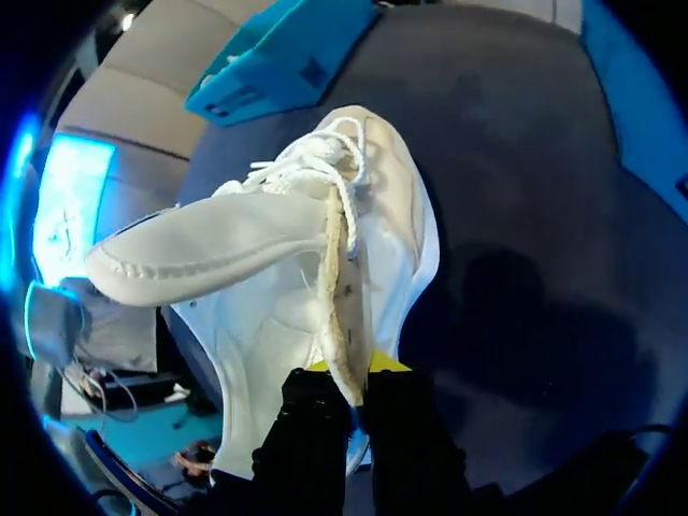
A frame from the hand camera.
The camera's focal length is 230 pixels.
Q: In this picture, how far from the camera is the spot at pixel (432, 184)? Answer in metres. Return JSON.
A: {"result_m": 0.198}
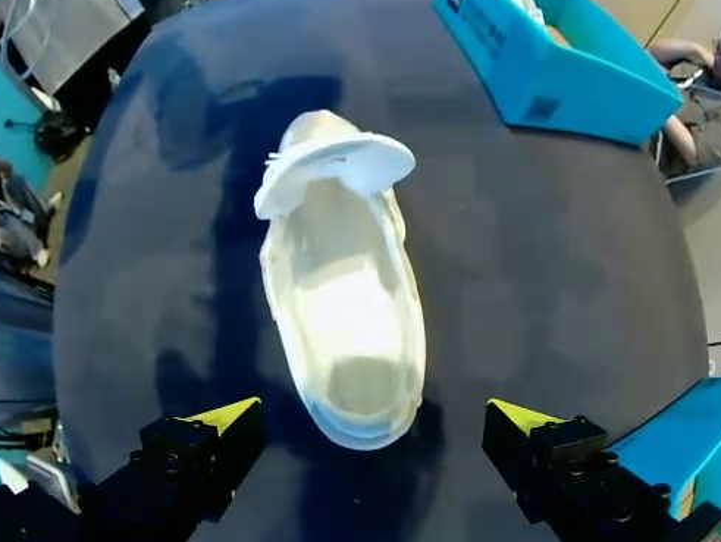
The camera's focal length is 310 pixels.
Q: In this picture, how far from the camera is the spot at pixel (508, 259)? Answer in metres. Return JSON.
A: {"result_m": 0.282}
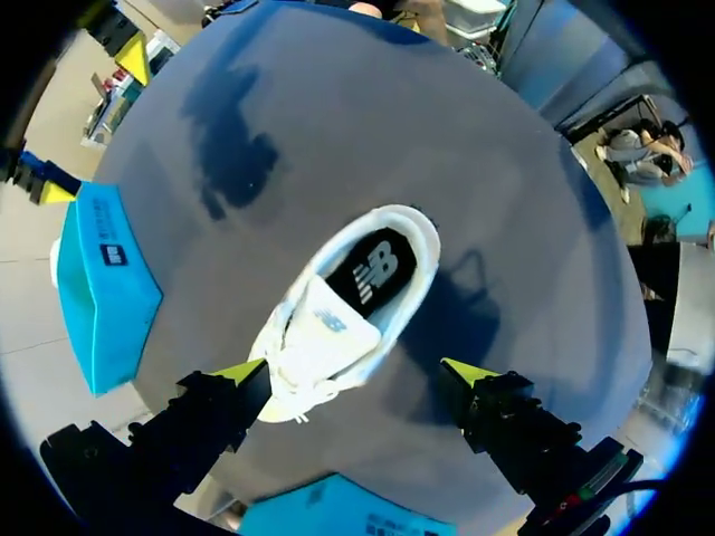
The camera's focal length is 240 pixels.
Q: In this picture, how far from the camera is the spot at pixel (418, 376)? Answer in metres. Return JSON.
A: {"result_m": 0.262}
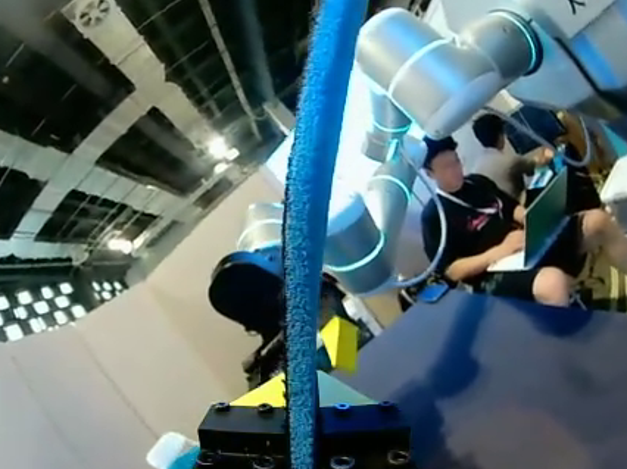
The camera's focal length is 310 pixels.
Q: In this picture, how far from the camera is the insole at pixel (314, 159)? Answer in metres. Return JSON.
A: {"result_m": 0.057}
